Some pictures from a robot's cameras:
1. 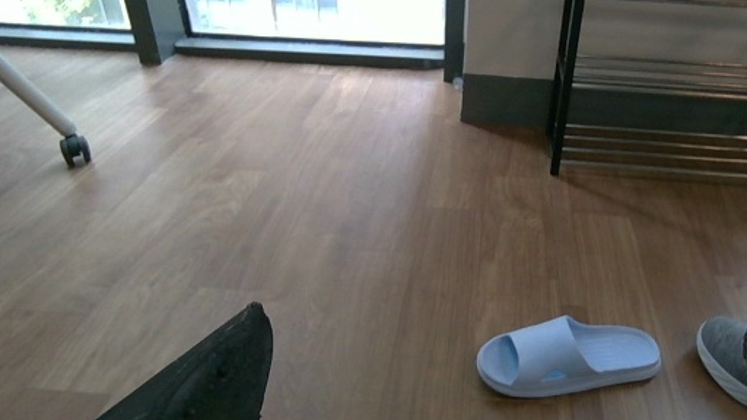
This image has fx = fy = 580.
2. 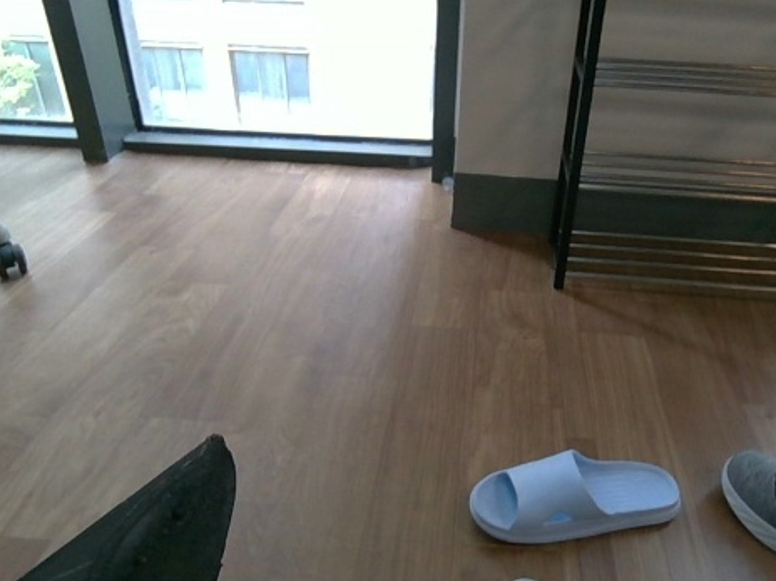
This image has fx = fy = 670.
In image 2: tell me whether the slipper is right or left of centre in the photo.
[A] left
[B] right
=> B
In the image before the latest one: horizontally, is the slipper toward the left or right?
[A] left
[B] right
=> B
